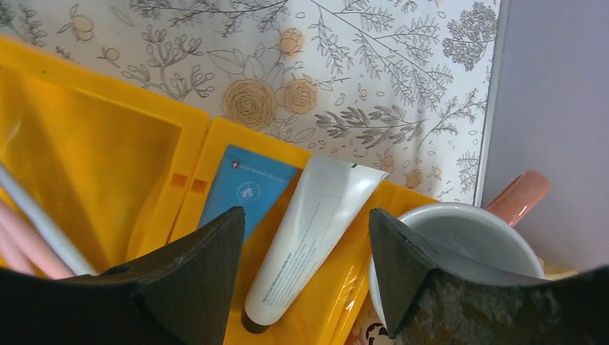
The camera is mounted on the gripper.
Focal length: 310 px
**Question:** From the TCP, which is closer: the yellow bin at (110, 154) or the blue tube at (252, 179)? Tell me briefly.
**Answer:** The blue tube is closer.

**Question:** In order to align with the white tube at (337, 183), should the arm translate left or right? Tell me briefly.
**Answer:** My answer: right.

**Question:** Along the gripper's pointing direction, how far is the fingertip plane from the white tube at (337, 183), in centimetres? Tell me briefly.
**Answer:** Still 2.9 cm.

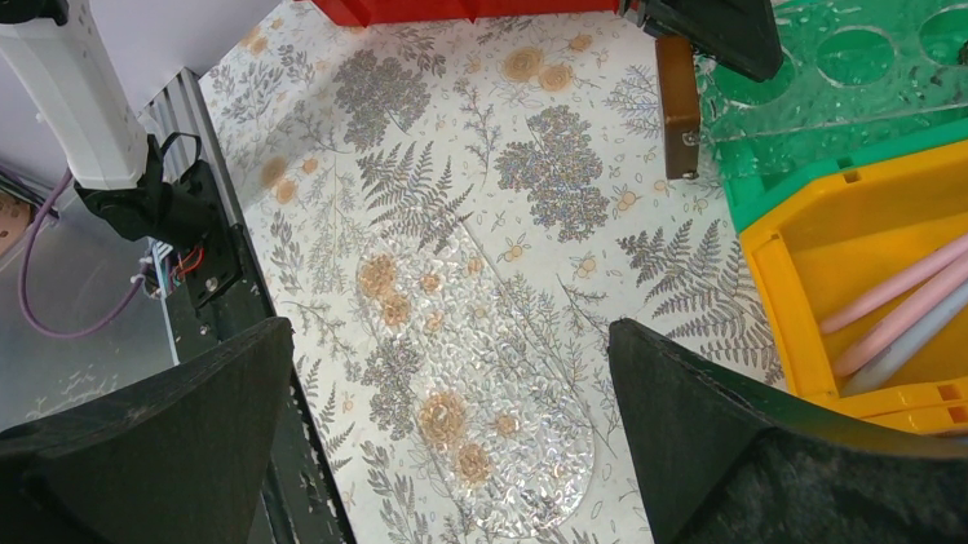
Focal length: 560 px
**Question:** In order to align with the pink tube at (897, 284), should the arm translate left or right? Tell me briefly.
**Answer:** My answer: right.

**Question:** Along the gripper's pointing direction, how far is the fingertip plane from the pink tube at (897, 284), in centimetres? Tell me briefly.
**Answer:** Still 10.2 cm.

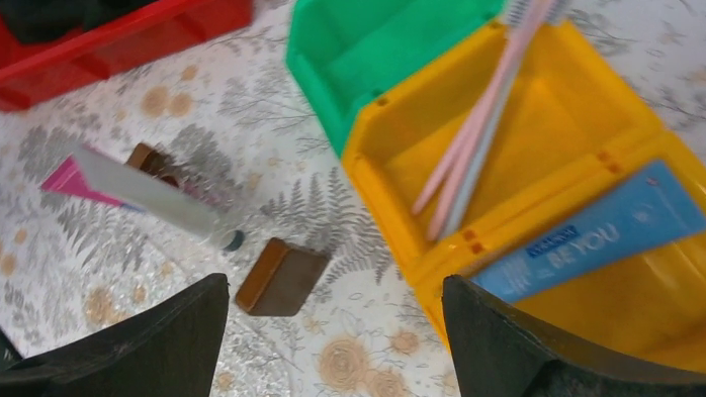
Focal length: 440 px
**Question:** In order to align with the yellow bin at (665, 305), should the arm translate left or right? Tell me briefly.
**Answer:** My answer: right.

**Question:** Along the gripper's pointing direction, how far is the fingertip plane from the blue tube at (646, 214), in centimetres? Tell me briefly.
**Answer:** Still 8.4 cm.

